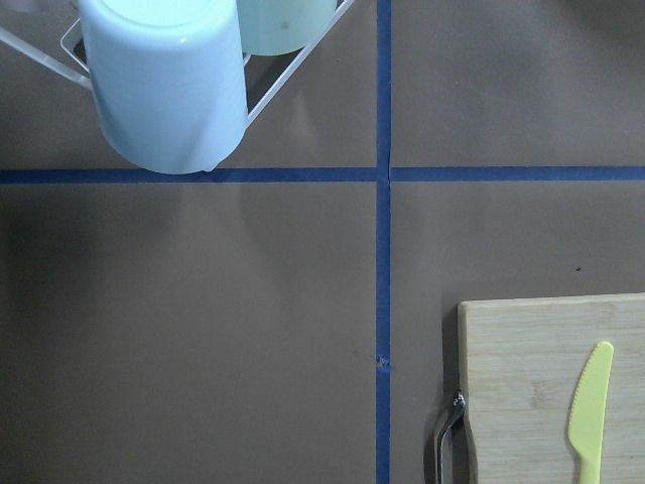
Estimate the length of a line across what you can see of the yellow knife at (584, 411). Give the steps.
True size ~ 2.3 cm
Opposite edges: (571, 410), (604, 413)
Size in the image = sqrt((604 - 571)**2 + (413 - 410)**2) = 33 px
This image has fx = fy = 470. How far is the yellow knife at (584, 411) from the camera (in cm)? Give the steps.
Distance from the camera = focal length * true size / size in the image = 470 * 2.3 / 33 = 32.8 cm
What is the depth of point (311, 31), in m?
0.233
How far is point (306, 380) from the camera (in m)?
0.333
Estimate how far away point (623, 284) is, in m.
0.328
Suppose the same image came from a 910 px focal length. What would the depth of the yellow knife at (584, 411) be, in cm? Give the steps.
Distance from the camera = focal length * true size / size in the image = 910 * 2.3 / 33 = 63.4 cm
